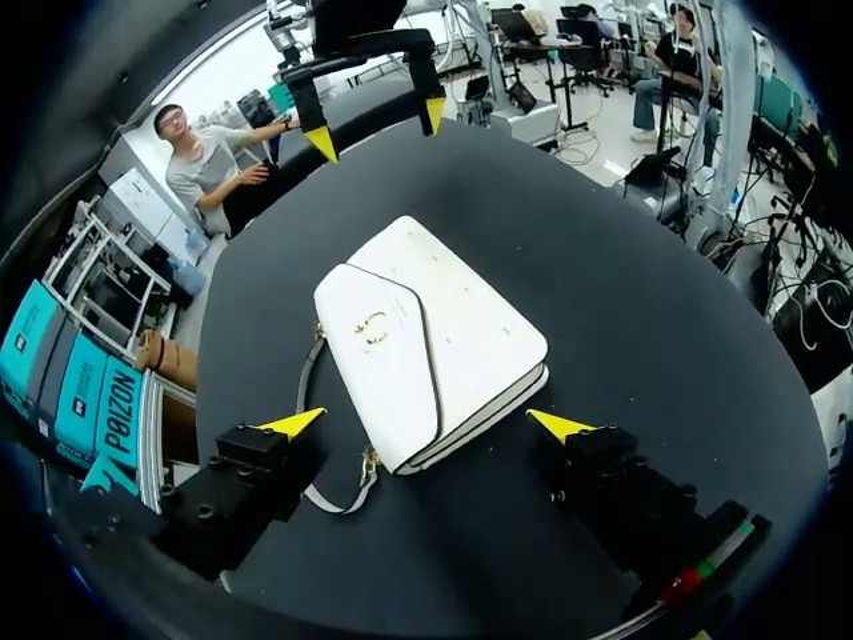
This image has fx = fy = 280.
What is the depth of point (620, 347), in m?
0.190
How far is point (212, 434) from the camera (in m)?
0.298
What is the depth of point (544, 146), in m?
1.550
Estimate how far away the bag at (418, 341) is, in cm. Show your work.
True size ~ 12.9 cm
Edge pixels: (350, 395), (491, 286)
Size in pixels = sqrt((491 - 350)**2 + (395 - 286)**2) = 178 px
Depth = focal length * true size / size in pixels = 280 * 12.9 / 178 = 20.3 cm
